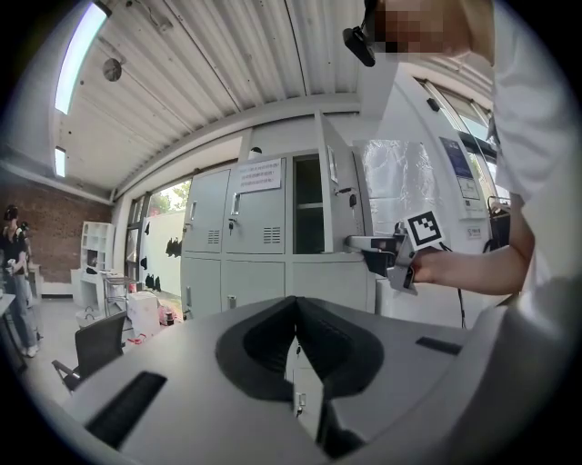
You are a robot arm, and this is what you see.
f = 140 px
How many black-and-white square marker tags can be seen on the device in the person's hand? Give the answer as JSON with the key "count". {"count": 1}
Which is closer to where the photo was taken from, pixel (277, 119) or the lockers at (227, 226)? The lockers at (227, 226)
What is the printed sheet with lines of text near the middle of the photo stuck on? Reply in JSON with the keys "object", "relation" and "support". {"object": "printed sheet", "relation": "on", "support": "grey metal cabinet"}
What is the distance between pixel (347, 298) and the white paper at (255, 173), measured point to point, in cm? 63.3 centimetres
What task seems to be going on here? Someone seems to be using a hand-held gripper to open or close a compartment of a grey metal cabinet.
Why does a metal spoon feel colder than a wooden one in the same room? Metal conducts heat away from your hand faster than wood does, so it feels colder even at the same temperature.
